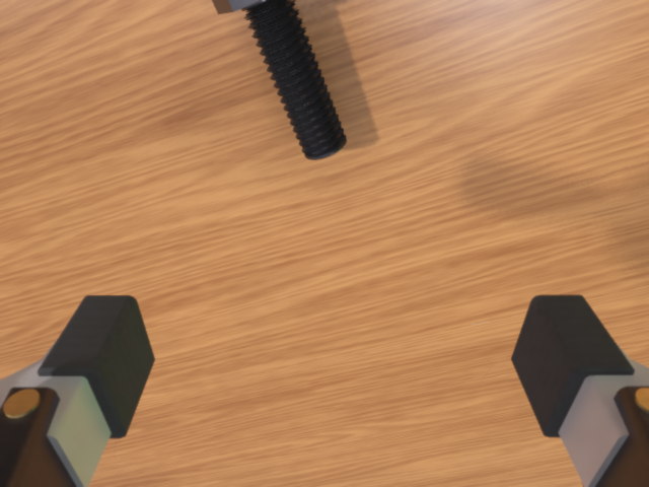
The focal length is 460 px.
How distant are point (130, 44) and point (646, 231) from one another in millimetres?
262

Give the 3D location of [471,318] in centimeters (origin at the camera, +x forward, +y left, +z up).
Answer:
(27.5, -8.8, -4.5)

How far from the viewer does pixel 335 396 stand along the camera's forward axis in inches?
12.54

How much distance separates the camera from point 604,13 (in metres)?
0.179

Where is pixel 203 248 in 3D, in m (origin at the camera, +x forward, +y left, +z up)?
(0.245, 0.065, -0.002)

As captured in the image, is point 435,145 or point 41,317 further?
point 41,317

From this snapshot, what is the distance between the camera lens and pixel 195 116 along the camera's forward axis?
0.203 m

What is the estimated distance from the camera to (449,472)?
37.7 centimetres

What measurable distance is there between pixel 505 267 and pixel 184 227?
0.571ft

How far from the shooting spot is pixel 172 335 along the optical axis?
0.284m

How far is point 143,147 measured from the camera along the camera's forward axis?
8.34 inches

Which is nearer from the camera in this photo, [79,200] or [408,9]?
[408,9]

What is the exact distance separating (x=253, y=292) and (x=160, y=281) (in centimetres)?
5.2

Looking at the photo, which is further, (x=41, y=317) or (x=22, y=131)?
(x=41, y=317)

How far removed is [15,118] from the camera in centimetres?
20.4

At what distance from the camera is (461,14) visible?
18.0 centimetres

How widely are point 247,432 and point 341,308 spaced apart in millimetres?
143
